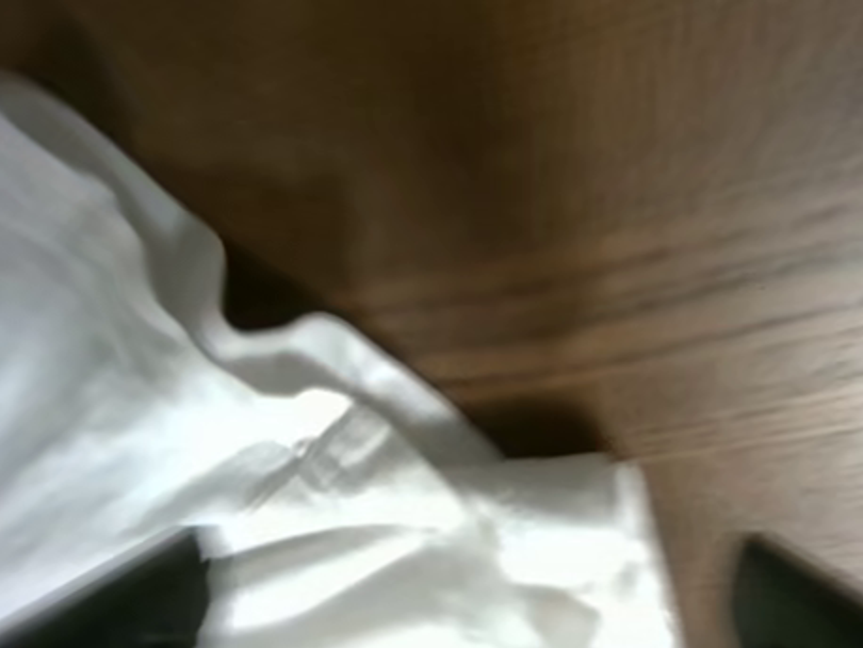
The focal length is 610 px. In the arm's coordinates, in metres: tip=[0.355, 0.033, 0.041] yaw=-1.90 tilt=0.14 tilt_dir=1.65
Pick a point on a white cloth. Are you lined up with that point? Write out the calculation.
White cloth: pixel (95, 422)
Going straight down, the gripper lands at: (497, 391)
Error right in the image ≈ -0.097 m
Error up in the image ≈ -0.012 m
Image right, in the arm's axes = (cos(yaw), sin(yaw)) = (cos(-1.90), sin(-1.90)) = (-0.323, -0.946)
Image up, in the arm's axes = (-sin(yaw), cos(yaw)) = (0.946, -0.323)
Move = error right · image right + error up · image up = -0.097 · (-0.323, -0.946) + (-0.012) · (0.946, -0.323) = (0.020, 0.096) m
Goal = tip + move = (0.355, 0.033) + (0.020, 0.096) = (0.375, 0.129) m
Length of the move = √(0.020² + 0.096²) = 0.098 m
Lined up (within 0.02 m)? 0.098 ≥ 0.02, so no
